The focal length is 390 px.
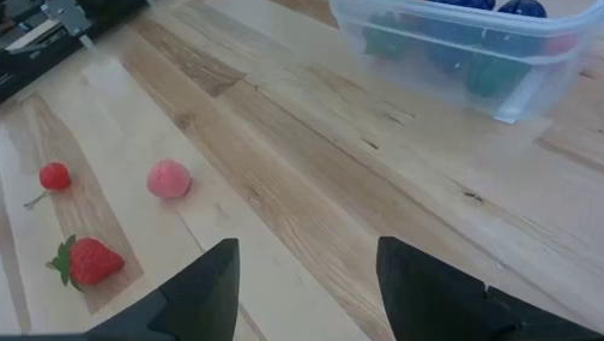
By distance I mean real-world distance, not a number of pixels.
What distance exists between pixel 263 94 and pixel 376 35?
0.118 m

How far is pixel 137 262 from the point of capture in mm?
275

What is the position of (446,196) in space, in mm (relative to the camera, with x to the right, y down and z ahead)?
(87, 16, 243)

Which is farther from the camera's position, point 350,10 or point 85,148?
point 85,148

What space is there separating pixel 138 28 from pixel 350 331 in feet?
1.571

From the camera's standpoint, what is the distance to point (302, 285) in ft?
0.761

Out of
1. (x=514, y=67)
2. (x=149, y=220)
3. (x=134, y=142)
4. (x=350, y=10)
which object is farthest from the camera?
(x=134, y=142)

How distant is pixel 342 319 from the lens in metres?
0.214

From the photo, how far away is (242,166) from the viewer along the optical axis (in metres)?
0.305

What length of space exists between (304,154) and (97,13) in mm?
420

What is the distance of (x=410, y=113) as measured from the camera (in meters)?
0.291

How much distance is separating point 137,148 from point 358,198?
219 millimetres

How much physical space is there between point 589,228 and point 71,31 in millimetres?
590

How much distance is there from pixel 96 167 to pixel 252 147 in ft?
0.529

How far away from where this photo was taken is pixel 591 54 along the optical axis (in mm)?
279

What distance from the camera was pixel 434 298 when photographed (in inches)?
2.98

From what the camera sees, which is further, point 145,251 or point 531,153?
point 145,251

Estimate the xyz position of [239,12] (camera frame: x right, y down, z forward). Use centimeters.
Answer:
(-7.4, -18.4, 45.7)

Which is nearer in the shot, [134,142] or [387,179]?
[387,179]

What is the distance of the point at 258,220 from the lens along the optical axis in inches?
10.62

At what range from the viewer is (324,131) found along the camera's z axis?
0.304 m

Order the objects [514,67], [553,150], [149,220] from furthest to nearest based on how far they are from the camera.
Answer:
1. [149,220]
2. [553,150]
3. [514,67]

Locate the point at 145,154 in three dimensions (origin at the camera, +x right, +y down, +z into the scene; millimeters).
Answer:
(-143, -15, 347)
